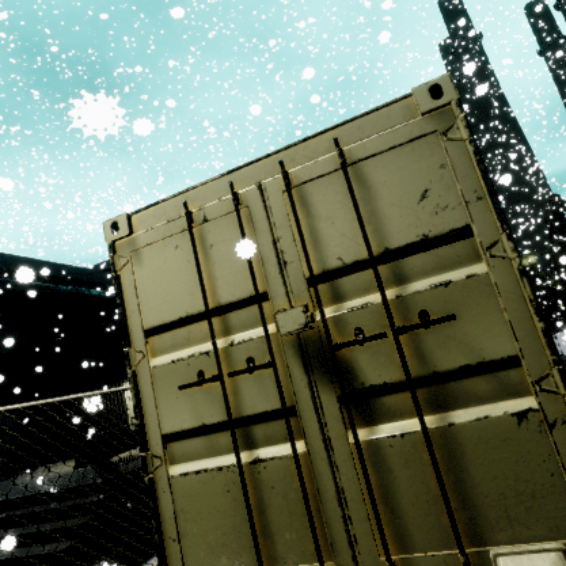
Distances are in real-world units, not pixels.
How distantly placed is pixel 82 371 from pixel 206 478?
17.5m

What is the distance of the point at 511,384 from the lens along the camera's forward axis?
7.44ft

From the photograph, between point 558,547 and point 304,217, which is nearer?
point 558,547

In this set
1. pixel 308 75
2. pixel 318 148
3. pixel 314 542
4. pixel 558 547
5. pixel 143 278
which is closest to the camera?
pixel 558 547

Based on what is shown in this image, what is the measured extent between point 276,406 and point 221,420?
384mm

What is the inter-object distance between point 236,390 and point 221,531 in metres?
0.85

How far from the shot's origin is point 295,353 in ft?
8.65

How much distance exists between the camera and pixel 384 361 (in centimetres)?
247

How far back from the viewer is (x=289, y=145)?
278cm

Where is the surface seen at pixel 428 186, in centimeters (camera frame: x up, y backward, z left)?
(55, -248, -82)

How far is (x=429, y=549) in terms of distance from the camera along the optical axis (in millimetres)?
2295

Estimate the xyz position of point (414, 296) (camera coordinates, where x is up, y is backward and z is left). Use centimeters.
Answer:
(-7, -244, -73)

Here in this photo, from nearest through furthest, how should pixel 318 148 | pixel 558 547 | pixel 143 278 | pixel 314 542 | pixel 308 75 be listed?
1. pixel 558 547
2. pixel 314 542
3. pixel 318 148
4. pixel 143 278
5. pixel 308 75

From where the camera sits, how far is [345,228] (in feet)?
8.60

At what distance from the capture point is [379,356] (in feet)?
8.13

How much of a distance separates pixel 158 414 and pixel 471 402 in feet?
6.38

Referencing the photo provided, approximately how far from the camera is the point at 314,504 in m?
2.52

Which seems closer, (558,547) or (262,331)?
(558,547)

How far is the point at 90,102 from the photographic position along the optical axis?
1.31 meters

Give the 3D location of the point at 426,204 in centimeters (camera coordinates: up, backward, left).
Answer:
(45, -247, -81)

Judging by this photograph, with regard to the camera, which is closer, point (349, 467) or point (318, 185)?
point (349, 467)

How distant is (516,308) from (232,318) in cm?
164

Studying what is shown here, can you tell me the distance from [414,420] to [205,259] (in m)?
1.62
